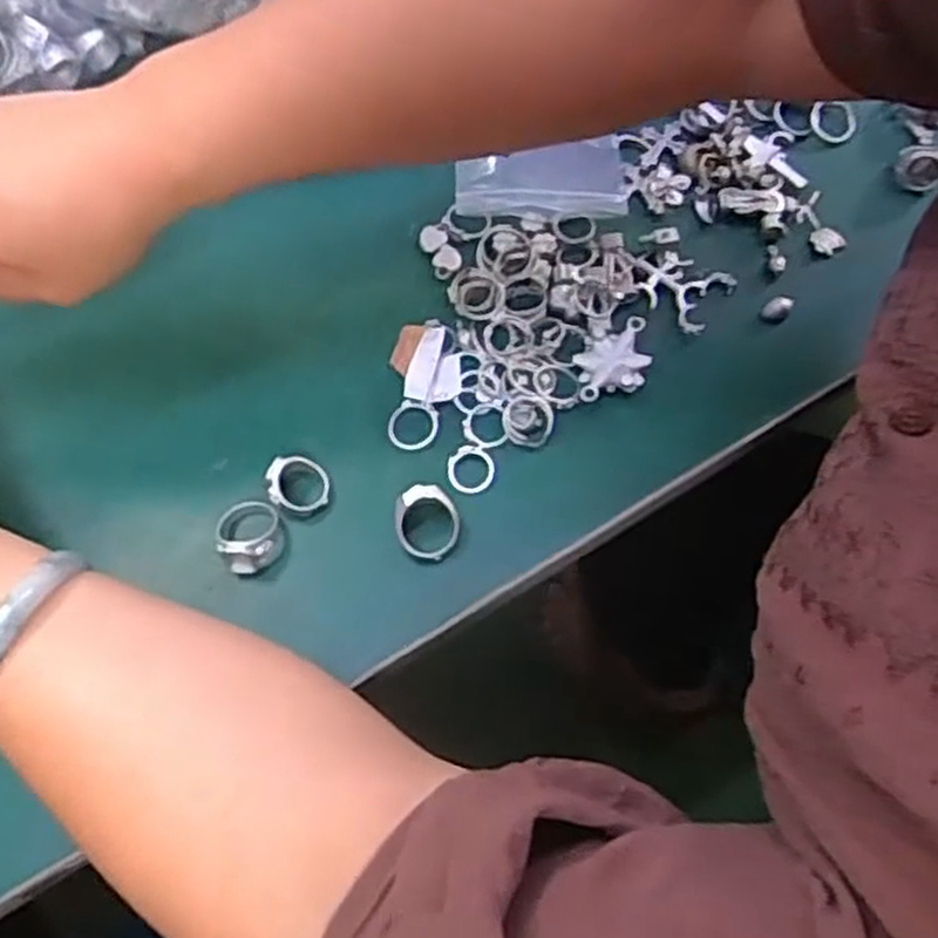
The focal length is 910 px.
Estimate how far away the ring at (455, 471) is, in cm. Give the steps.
Opposite edges: (470, 444), (470, 495)
Physical size ≈ 2.1 cm
Size in the image = 495 − 444 = 51 px
Distance = focal length × physical size / size in the image = 910 × 2.1 / 51 = 37.5 cm
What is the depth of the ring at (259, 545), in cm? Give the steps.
Opposite edges: (250, 501), (250, 577)
Physical size ≈ 3.1 cm
Size in the image = 577 − 501 = 76 px
Distance = focal length × physical size / size in the image = 910 × 3.1 / 76 = 37.1 cm
